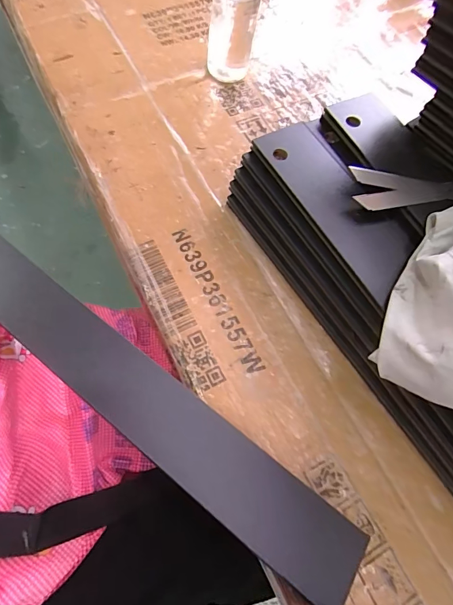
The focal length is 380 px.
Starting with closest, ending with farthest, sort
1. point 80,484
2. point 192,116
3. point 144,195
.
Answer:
1. point 80,484
2. point 144,195
3. point 192,116

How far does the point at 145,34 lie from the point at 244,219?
31.6cm

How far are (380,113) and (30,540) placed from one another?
19.66 inches

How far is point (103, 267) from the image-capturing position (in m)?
1.193

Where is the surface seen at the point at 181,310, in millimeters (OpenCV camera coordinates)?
(-44, 7, 362)

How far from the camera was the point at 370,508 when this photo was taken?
32.2 centimetres

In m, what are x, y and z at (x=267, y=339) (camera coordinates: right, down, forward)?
(0.037, 0.033, 0.360)

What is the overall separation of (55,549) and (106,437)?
0.338 ft

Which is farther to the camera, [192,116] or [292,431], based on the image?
[192,116]

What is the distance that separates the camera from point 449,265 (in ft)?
0.936

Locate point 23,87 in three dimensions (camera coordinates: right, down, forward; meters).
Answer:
(-0.787, -0.831, 1.351)

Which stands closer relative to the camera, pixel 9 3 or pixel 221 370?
pixel 221 370

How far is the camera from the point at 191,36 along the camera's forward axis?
0.493 meters

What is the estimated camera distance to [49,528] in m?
0.316

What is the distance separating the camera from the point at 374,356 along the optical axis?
30.8 cm

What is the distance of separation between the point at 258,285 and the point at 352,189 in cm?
12.4

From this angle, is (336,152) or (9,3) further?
(9,3)

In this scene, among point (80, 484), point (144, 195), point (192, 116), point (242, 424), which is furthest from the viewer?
point (192, 116)

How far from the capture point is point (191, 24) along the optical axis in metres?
0.498

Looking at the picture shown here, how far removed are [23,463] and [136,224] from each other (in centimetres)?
25.4

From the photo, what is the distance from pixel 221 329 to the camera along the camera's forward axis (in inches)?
14.24

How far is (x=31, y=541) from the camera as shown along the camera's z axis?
302mm

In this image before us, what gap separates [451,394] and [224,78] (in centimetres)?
42.9
